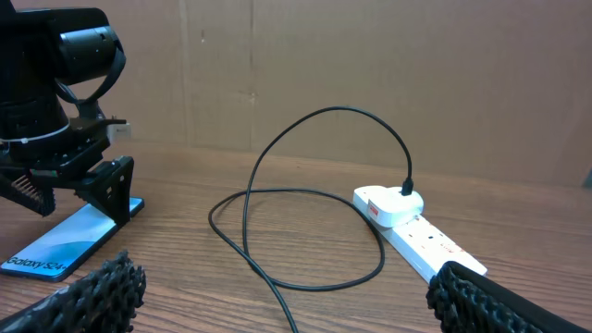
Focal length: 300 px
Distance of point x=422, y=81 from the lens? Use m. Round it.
0.55 m

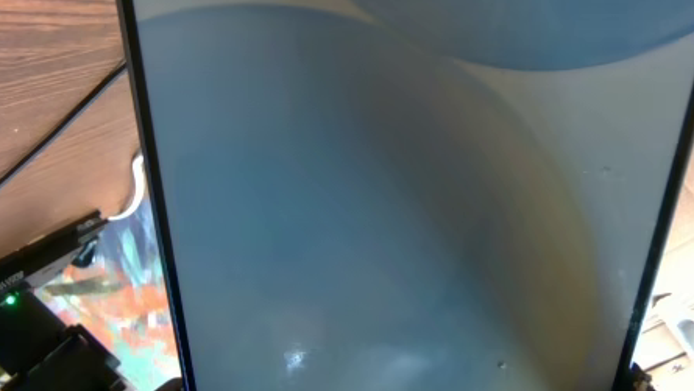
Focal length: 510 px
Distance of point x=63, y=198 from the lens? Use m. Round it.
0.49 m

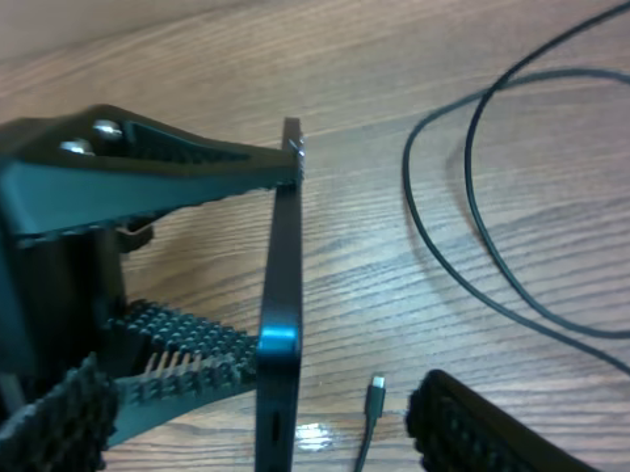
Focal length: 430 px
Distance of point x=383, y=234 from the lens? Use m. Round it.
0.34 m

